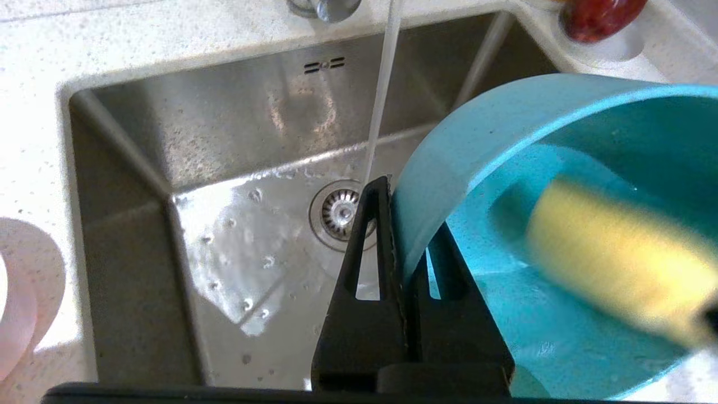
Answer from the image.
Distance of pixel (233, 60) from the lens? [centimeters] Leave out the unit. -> 36.7
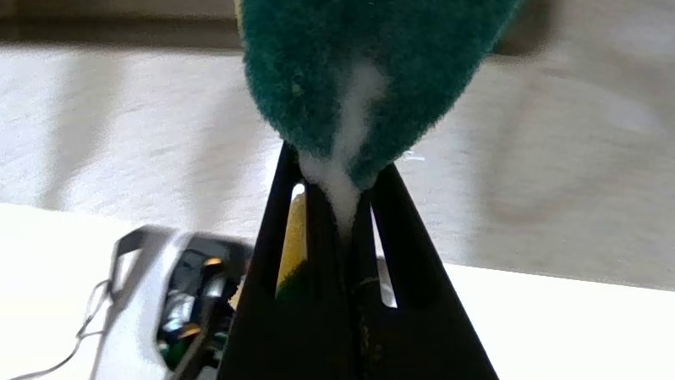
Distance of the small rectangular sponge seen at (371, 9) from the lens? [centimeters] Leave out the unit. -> 9.4
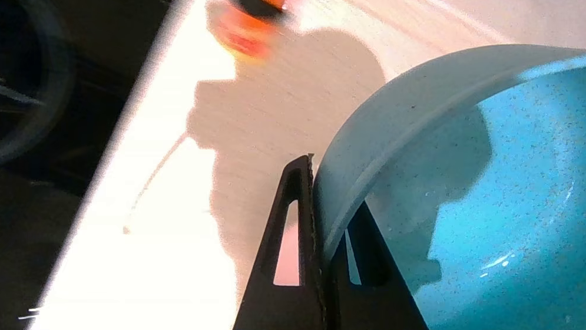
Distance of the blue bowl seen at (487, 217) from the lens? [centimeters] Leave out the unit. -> 15.6
